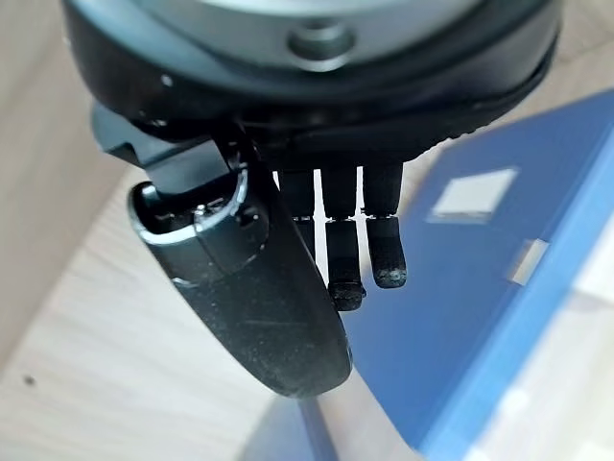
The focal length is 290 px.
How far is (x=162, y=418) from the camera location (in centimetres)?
37.7

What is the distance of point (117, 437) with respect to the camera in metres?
0.375

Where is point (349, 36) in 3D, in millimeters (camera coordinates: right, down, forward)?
(6, -29, 41)

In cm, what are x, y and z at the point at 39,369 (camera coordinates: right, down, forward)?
(-32.1, 15.7, 34.7)

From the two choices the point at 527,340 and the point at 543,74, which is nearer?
the point at 543,74

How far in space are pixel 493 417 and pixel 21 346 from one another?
0.476m

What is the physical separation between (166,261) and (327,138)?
0.043 meters

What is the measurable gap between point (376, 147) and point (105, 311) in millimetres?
407

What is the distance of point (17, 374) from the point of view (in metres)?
0.339

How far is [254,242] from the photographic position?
6.0 cm

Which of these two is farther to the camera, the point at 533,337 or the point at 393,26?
the point at 533,337

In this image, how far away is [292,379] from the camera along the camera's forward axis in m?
0.090

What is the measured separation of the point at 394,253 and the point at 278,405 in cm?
35.1

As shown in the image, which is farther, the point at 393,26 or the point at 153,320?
the point at 153,320

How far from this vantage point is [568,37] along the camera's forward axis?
10.77 inches

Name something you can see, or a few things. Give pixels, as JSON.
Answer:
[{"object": "shelf", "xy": [87, 335]}, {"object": "blue folder", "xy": [499, 258]}]

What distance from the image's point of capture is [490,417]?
6.95 inches

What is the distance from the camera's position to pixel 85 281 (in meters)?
0.348
